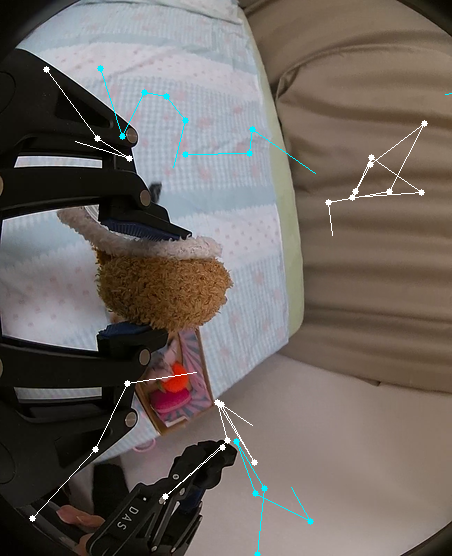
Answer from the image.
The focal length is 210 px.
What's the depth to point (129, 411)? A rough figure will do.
6 centimeters
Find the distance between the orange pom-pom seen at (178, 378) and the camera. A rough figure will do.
48 centimeters
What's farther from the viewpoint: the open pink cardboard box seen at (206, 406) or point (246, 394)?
point (246, 394)
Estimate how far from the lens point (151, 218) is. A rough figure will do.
8 centimeters
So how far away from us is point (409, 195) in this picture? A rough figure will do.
56 centimeters
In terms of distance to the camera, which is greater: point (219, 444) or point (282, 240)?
point (282, 240)
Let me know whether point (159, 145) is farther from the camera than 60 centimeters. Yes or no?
no
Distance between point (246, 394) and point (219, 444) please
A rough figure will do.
79 centimeters
